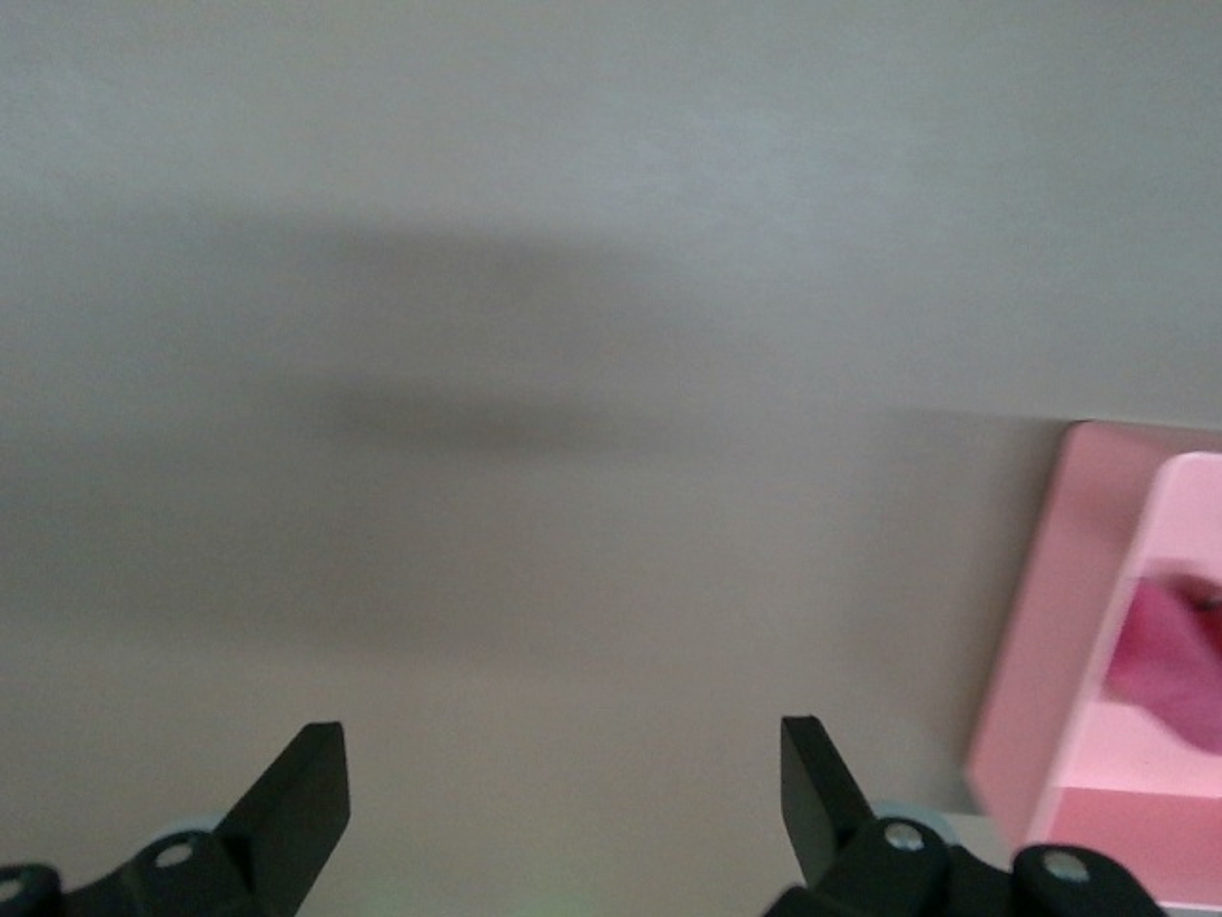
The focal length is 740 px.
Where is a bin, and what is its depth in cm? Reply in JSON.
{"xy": [1033, 711], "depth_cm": 50.8}
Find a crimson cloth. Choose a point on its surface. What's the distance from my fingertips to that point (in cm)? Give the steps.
Where the fingertips would meet: at (567, 730), depth ≈ 16.4 cm
Crimson cloth: at (1159, 665), depth ≈ 49.4 cm
Ahead = object depth − fingertip depth = 49.4 − 16.4 = 33.0 cm
Right of the fingertips ≈ 37.8 cm
Down from the fingertips ≈ 7.8 cm
Total distance = √(ahead² + right² + down²) = √(33.0² + 37.8² + 7.8²) = 50.8 cm
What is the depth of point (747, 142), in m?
0.43
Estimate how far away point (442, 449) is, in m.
0.49
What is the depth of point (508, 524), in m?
0.51
